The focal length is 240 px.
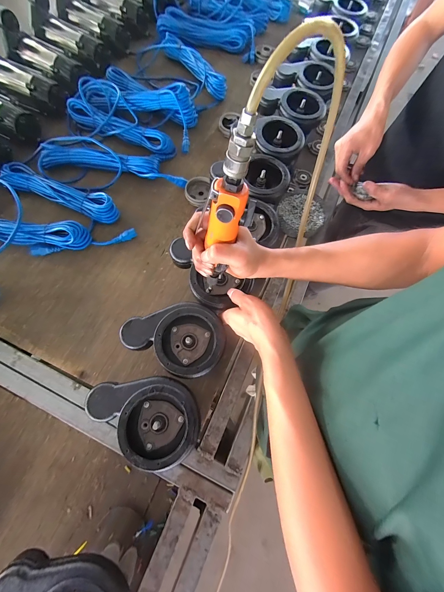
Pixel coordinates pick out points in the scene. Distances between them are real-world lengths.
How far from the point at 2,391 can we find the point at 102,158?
2.126 ft

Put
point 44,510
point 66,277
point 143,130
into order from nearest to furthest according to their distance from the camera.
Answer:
point 44,510, point 66,277, point 143,130

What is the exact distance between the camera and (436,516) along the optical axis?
16.1 cm

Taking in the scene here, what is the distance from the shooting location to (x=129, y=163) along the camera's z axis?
688 millimetres

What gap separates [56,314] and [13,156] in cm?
52.9

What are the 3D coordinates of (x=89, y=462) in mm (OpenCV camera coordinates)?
(-270, 340, 483)

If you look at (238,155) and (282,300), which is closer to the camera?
(238,155)

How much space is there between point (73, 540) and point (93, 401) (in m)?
0.342

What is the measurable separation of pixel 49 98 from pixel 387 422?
1.137 metres

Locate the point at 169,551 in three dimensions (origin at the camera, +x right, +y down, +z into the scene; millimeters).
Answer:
(-99, 480, 444)

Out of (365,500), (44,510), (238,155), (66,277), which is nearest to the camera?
(238,155)

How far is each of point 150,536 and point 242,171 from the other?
0.635m

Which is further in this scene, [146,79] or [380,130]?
[146,79]

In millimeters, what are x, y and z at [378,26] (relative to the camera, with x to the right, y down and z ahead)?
(746, -1284, 1126)

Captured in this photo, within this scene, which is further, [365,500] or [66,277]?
[66,277]

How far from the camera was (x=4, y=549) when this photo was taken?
44.2 cm

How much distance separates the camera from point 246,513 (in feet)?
3.532

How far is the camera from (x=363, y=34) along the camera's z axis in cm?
108.1

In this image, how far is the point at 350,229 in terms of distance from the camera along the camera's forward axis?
76.4 centimetres

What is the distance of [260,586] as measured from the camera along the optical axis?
1.032m

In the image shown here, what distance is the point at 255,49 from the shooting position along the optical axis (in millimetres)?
954

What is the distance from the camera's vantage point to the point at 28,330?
1.834 feet

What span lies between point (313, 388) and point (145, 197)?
2.191 ft
